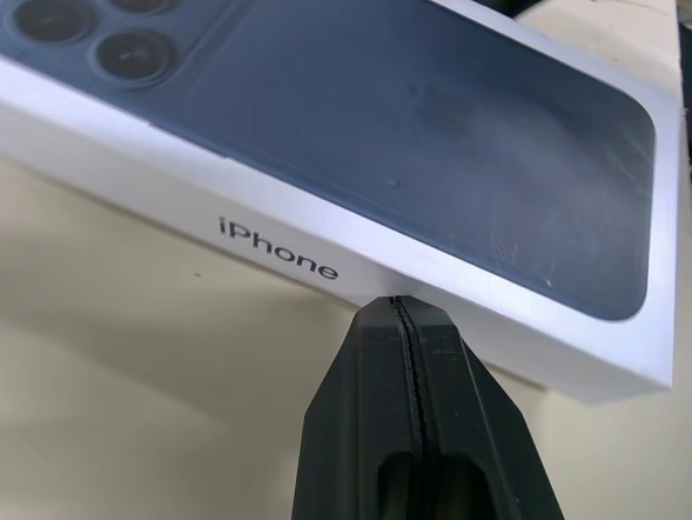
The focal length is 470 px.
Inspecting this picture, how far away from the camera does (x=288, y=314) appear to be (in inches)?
4.14

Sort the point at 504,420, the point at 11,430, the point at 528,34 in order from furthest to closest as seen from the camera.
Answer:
the point at 528,34 > the point at 11,430 > the point at 504,420

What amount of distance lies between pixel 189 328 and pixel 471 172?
0.07 metres

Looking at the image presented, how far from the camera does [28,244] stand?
9.9cm

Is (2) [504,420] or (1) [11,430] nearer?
(2) [504,420]

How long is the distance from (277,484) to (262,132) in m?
0.07

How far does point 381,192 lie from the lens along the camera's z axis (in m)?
0.10

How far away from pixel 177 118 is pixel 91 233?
0.03 m

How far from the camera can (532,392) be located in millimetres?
108

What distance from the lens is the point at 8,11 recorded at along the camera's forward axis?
9.4 cm

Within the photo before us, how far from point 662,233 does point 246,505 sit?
108 millimetres

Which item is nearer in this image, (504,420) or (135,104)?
(504,420)

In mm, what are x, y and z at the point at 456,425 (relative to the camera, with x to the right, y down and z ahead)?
(14, 22, 59)

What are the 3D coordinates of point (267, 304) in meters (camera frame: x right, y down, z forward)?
(-0.018, 0.010, 0.105)

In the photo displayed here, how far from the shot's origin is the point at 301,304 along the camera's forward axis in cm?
10.6

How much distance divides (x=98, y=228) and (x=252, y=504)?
0.07 metres

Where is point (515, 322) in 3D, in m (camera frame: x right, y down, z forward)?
(0.032, 0.012, 0.088)

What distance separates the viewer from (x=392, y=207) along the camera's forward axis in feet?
0.31

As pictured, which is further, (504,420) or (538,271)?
(538,271)

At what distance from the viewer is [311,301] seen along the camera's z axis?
0.351 ft

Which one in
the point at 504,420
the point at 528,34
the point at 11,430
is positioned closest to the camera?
the point at 504,420

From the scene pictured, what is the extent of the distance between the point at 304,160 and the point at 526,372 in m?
0.07

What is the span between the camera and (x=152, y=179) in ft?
0.30
